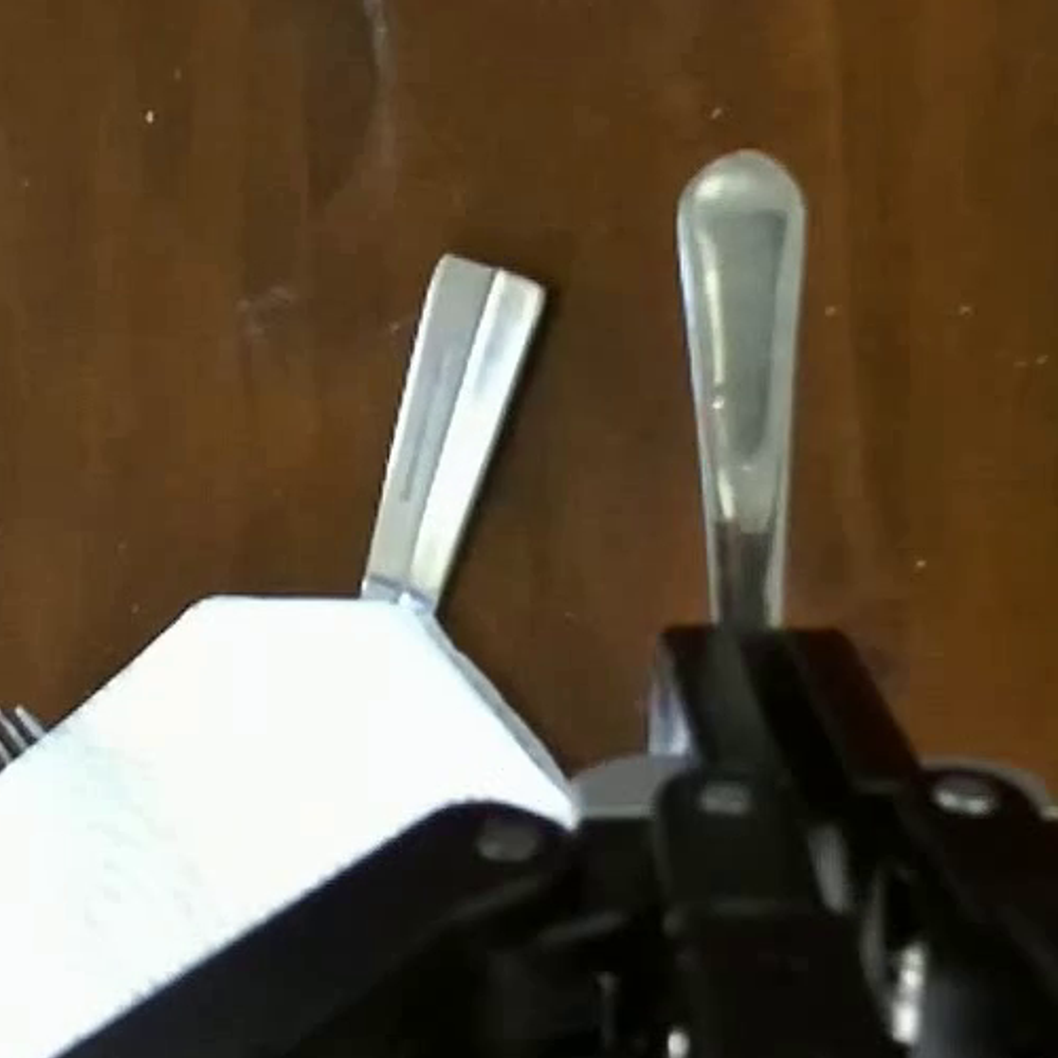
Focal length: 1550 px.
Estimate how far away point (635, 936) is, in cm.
12.2
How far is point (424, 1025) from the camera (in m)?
0.107
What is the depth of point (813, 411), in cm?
23.1
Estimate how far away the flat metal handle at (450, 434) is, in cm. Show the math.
Real size: about 5.7 cm
Edges: (407, 603), (494, 267)
Apparent size = sqrt((494 - 407)^2 + (603 - 267)^2) = 347 px
Distance = focal length * real size / apparent size = 1550 * 5.7 / 347 = 25.5 cm
